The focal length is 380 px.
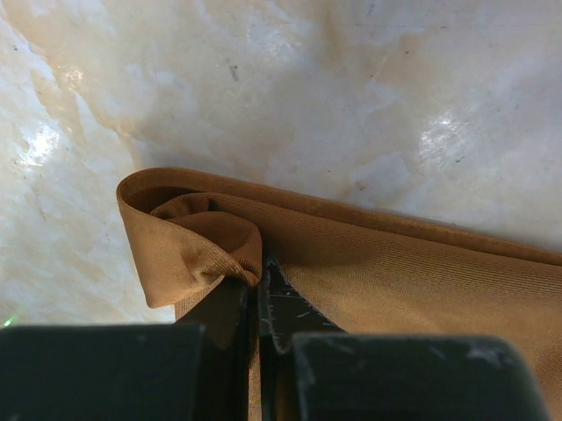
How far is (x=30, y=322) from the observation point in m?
0.25

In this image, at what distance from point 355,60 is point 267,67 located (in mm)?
24

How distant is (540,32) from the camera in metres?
0.09

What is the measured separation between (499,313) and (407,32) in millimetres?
103

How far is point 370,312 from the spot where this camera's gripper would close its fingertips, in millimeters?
50

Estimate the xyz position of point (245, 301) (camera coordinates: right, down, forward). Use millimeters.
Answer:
(-9, 23, 94)

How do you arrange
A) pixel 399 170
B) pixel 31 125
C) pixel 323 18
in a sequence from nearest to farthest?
pixel 323 18 → pixel 399 170 → pixel 31 125

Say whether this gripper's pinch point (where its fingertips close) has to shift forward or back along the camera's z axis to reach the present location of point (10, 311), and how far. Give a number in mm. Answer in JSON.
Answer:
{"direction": "forward", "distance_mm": 98}

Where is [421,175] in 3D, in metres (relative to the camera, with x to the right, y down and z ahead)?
(0.042, -0.010, 0.116)

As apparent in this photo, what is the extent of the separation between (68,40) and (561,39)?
0.433ft

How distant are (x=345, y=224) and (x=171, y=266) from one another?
6.2 cm

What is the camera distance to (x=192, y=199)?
13.4 cm

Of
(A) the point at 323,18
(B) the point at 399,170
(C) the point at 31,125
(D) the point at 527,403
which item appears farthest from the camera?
(C) the point at 31,125

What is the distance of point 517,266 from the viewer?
0.13m

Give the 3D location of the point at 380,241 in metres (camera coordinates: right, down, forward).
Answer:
(0.034, 0.011, 0.132)

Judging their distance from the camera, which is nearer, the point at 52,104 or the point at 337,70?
the point at 337,70

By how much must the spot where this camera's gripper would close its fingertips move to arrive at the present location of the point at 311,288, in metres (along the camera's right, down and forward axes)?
(0.022, 0.012, 0.004)

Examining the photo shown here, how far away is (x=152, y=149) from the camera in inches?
5.22

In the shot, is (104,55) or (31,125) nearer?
(104,55)

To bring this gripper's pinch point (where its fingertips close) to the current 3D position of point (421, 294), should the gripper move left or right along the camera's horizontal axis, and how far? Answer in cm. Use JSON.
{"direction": "right", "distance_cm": 6.0}

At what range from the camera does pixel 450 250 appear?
0.420 feet

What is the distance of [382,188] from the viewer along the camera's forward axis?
0.399ft

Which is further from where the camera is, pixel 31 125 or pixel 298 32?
pixel 31 125

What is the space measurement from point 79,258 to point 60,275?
27mm

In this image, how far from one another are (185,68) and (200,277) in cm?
6.6

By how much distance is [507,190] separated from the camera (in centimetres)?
11.3

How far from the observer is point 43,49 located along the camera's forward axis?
117 millimetres
